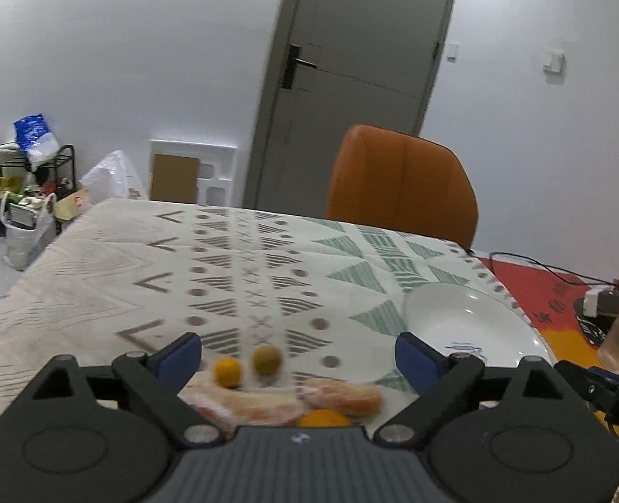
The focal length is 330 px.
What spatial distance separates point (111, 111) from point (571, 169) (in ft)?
6.503

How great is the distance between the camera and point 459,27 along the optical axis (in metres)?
1.305

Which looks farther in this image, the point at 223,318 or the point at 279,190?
the point at 279,190

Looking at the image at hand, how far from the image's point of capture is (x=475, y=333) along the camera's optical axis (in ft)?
1.229

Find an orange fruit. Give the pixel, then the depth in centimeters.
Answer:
(324, 419), 20.9 centimeters

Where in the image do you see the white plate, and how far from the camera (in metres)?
[495,316], 0.381 metres

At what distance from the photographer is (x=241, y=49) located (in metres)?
1.356

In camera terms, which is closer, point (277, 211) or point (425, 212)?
point (425, 212)

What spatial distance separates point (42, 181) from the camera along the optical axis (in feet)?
4.342

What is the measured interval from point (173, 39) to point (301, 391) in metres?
1.645

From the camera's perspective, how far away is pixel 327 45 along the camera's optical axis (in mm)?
1410

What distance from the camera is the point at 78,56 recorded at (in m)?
1.166

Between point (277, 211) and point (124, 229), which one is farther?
point (277, 211)

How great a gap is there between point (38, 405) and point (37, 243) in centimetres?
165.5

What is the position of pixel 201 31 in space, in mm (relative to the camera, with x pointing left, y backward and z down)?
(506, -1271, -1051)

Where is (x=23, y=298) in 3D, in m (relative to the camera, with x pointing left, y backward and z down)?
(0.297, -0.248, 0.047)

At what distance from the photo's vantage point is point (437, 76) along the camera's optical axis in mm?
1539

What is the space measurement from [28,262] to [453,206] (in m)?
1.788

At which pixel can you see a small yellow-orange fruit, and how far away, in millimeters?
[226,370], 244 millimeters

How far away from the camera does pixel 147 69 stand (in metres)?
1.309
